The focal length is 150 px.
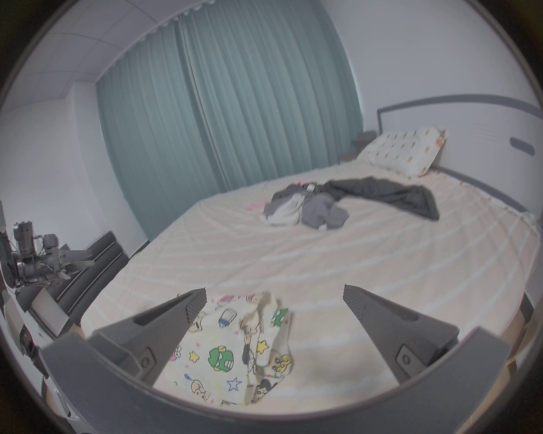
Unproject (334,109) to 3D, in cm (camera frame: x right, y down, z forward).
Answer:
(69.1, -117.5, 130.0)

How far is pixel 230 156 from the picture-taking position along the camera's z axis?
4.910ft

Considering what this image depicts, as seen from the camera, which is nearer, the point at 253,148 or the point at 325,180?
the point at 325,180

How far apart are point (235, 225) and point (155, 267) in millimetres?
423

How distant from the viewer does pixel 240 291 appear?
331 mm

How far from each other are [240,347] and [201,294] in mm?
178

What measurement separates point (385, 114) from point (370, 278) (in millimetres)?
1464

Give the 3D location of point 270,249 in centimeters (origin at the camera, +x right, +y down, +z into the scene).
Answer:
(-0.2, 10.0, 44.6)

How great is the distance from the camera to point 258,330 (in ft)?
0.647

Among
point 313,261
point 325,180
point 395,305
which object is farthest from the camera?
point 325,180

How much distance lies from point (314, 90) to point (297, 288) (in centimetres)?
177.1

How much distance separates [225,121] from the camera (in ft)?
4.384

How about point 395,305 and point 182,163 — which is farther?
point 182,163

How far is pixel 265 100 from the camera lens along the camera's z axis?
1.255 metres

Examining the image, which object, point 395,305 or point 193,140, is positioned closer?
point 395,305

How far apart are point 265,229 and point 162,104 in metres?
1.945

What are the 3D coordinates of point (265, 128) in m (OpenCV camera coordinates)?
(-0.060, -0.927, 1.389)

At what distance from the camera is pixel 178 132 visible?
1352 mm

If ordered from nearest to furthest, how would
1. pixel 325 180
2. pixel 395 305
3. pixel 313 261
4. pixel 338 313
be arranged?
pixel 395 305 < pixel 338 313 < pixel 313 261 < pixel 325 180

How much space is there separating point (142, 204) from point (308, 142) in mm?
2389

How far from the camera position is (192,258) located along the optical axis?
51.9 centimetres

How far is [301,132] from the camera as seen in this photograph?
55.27 inches

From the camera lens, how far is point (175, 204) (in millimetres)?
1748
